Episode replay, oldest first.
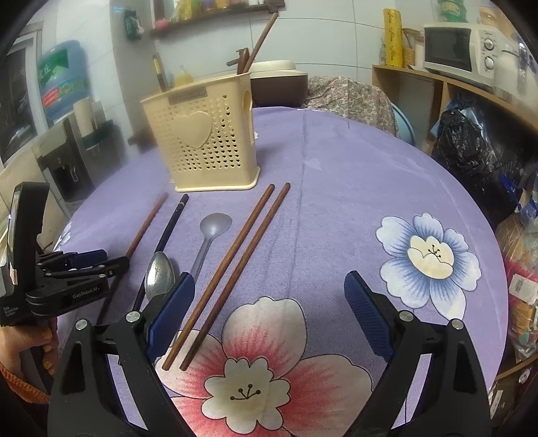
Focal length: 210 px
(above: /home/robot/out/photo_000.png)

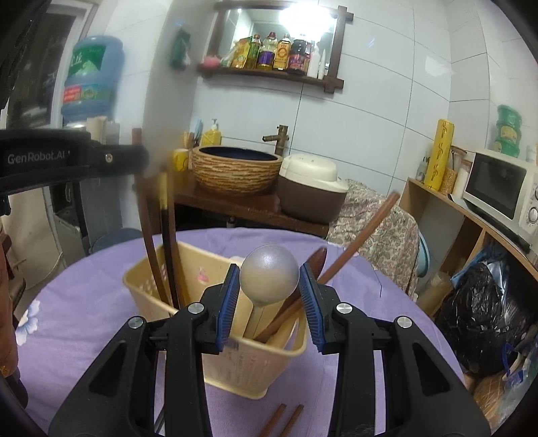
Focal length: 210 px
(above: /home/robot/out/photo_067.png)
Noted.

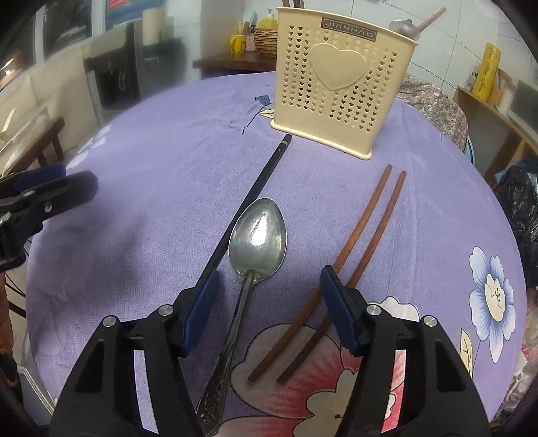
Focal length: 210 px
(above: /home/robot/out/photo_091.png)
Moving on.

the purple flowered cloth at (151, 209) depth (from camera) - 0.153 m
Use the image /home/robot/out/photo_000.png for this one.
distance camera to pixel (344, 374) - 0.108 m
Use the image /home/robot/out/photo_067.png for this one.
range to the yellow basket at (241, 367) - 0.130 m
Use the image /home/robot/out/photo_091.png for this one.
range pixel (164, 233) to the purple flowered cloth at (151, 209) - 0.031 m
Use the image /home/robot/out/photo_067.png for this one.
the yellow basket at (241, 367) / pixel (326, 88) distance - 1.083 m
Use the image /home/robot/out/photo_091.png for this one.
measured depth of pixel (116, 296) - 0.105 m
